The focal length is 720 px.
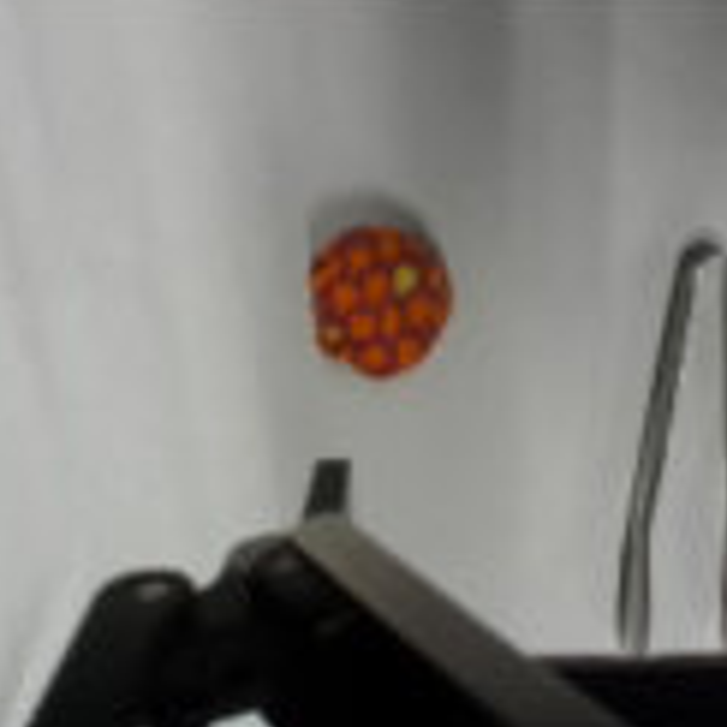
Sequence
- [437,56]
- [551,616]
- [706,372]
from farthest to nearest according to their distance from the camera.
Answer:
1. [551,616]
2. [706,372]
3. [437,56]

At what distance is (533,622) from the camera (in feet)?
1.33

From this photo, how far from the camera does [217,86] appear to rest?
0.33m

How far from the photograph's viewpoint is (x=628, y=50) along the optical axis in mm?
310

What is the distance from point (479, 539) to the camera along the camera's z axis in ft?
1.28

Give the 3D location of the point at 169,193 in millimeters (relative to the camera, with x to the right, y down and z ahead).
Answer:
(-89, -79, 341)

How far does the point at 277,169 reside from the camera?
1.099ft

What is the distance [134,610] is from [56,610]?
36.9cm

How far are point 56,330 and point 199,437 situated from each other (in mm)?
88

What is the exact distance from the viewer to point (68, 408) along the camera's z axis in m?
0.38

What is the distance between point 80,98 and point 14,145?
39mm

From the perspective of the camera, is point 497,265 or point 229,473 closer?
point 497,265

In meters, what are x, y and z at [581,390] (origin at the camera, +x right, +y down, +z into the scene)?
(0.111, 0.014, 0.361)

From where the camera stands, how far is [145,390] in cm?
37.3

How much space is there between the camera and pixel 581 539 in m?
0.39

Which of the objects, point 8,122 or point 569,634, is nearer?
point 8,122

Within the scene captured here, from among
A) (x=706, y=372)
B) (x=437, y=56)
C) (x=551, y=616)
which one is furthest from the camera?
(x=551, y=616)

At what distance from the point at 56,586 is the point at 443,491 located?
22.5cm

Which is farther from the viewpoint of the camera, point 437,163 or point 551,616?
point 551,616

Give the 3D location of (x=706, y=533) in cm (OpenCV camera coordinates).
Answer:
(18.6, 9.3, 38.1)

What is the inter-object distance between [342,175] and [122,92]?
0.339ft

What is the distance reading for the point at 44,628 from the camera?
423 mm

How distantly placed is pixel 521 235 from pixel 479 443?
0.11 meters
